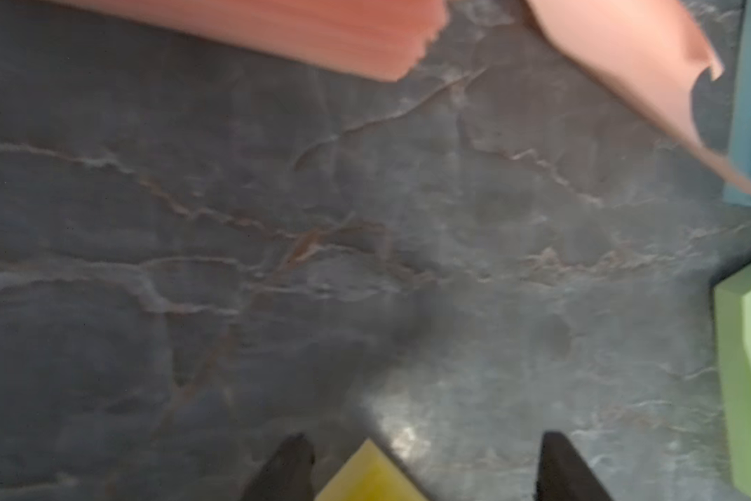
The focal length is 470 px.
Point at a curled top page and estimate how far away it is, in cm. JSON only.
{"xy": [616, 21], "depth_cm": 13.5}
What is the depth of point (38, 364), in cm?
8.7
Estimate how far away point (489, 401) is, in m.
0.13
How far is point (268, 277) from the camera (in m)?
0.10
